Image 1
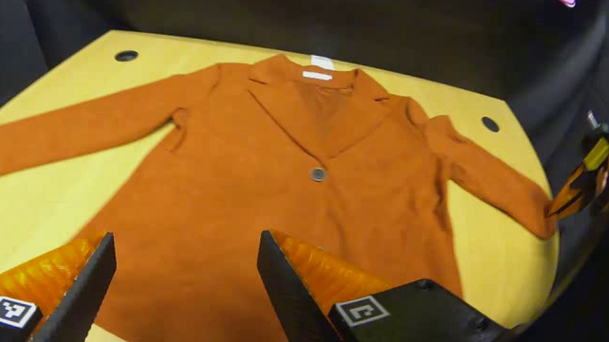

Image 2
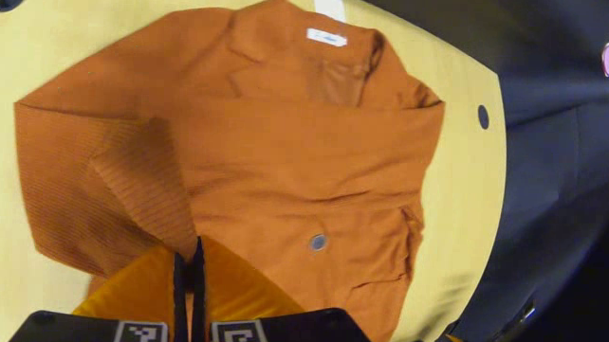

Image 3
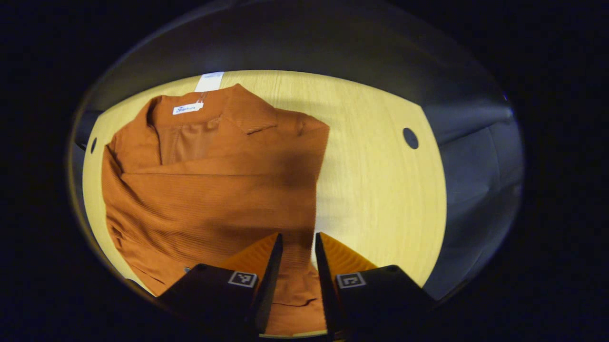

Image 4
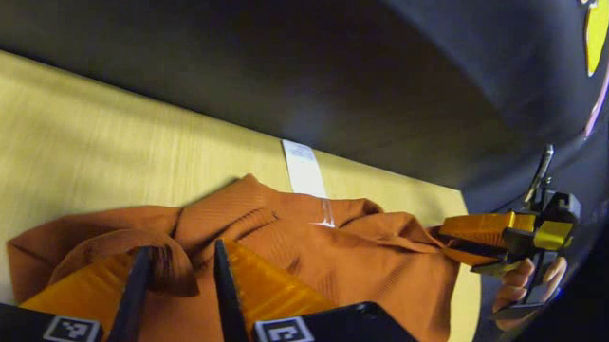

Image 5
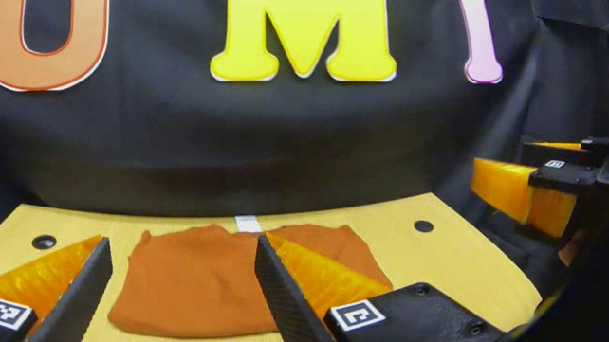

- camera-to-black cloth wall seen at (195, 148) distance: 54.5 centimetres
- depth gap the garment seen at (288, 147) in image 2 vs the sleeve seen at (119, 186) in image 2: 23.4 centimetres
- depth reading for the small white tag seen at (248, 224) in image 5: 65.6 centimetres
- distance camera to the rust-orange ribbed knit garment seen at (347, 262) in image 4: 27.0 centimetres
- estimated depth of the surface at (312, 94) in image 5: 55.8 centimetres
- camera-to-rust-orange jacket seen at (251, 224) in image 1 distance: 33.7 centimetres
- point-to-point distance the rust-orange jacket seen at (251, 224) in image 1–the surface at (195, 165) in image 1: 11.8 centimetres
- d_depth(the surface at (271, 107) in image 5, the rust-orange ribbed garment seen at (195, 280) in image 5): 7.5 centimetres
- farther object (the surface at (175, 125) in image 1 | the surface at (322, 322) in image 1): the surface at (175, 125) in image 1
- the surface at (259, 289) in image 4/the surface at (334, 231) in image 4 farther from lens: the surface at (334, 231) in image 4
